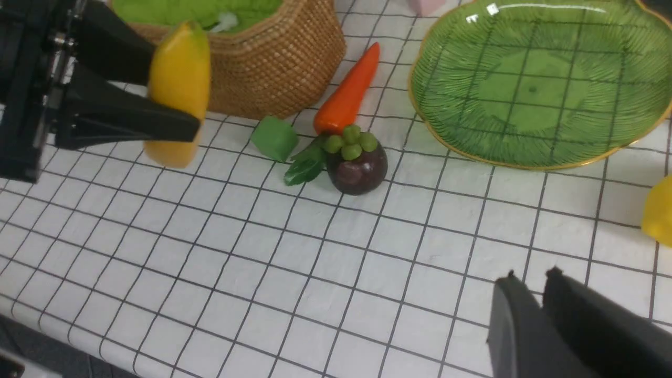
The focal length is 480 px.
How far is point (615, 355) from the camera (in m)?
0.081
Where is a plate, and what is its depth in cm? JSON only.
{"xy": [539, 77], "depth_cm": 51.0}
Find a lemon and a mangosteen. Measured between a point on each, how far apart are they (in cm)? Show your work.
Lemon: pixel (657, 219), depth ≈ 36.6 cm
Mangosteen: pixel (355, 151), depth ≈ 45.6 cm
Difference across the image ≈ 23.7 cm
Depth difference = 45.6 − 36.6 = 9.0 cm
Straight-line distance = √(difference across the image² + depth difference²) = √(23.7² + 9.0²) = 25.4 cm
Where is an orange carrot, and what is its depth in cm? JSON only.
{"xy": [337, 113], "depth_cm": 52.1}
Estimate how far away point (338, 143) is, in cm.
46.7
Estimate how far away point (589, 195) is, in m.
0.432
